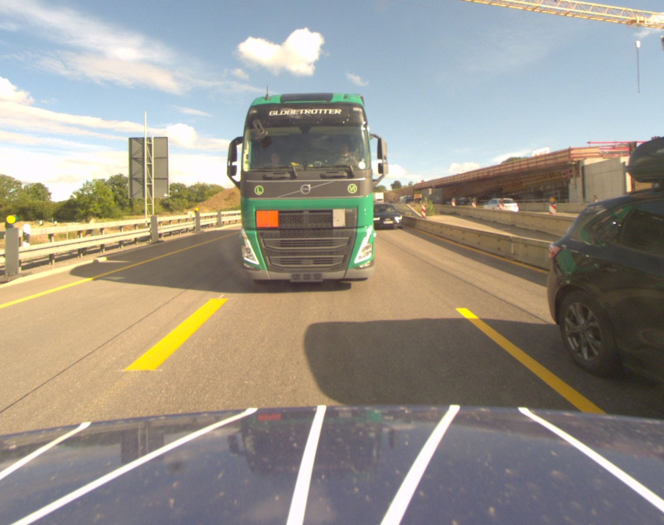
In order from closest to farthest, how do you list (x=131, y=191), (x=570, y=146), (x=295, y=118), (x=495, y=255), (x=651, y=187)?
1. (x=651, y=187)
2. (x=295, y=118)
3. (x=495, y=255)
4. (x=131, y=191)
5. (x=570, y=146)

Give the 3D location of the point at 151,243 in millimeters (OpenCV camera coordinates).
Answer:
(-7870, -848, 16898)

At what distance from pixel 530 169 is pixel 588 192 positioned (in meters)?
47.7

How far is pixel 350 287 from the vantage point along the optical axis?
26.3ft

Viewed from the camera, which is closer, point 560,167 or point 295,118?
point 295,118

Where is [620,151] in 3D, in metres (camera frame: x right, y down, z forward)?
(29.30, -11.31, 39.71)

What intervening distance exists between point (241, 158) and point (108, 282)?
5.05 meters

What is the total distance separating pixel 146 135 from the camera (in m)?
18.1

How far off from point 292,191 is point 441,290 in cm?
338

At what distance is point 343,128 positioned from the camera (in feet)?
22.7

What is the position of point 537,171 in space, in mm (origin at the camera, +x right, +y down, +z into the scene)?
(24557, -10970, 46863)

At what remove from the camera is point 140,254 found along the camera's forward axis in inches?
575

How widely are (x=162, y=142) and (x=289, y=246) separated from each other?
1516cm

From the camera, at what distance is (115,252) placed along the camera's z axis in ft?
48.4

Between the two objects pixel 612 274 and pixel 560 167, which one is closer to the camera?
pixel 612 274

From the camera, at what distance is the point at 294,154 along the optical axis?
8107 millimetres

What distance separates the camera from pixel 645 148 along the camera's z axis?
123ft

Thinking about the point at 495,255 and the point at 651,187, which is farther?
the point at 495,255

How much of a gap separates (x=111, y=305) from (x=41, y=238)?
17.5 feet

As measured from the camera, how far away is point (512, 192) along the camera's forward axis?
55.8 metres

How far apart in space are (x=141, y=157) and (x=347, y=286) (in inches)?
608

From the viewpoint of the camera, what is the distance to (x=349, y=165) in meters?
8.09

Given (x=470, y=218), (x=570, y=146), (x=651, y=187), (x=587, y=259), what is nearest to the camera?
(x=651, y=187)
